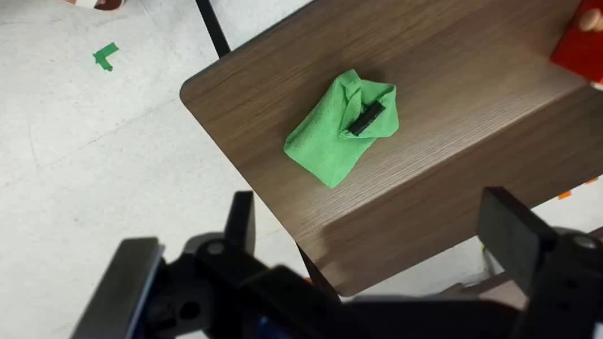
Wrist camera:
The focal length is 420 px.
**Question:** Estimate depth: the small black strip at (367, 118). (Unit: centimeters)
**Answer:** 53 centimetres.

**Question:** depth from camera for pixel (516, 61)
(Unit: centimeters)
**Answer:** 53 centimetres.

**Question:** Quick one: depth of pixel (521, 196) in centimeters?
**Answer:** 65 centimetres.

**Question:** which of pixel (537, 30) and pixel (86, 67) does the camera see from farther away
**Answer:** Pixel (86, 67).

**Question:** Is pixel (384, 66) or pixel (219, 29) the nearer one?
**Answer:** Pixel (384, 66).

